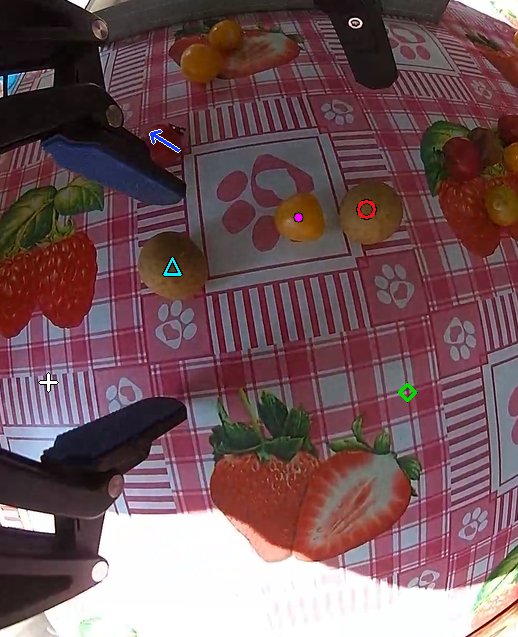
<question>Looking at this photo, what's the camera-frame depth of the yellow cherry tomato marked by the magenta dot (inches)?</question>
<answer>4.8</answer>
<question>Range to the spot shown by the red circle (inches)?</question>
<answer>4.6</answer>
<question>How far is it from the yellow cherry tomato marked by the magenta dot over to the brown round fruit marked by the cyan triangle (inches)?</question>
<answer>2.0</answer>
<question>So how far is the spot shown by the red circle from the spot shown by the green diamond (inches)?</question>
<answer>3.1</answer>
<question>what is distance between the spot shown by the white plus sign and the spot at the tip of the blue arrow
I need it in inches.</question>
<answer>5.0</answer>
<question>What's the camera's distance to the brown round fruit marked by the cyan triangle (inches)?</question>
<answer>4.6</answer>
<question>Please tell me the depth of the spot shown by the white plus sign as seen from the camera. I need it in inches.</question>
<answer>5.2</answer>
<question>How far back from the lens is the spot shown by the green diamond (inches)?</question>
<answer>5.0</answer>
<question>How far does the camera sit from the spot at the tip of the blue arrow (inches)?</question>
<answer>5.1</answer>
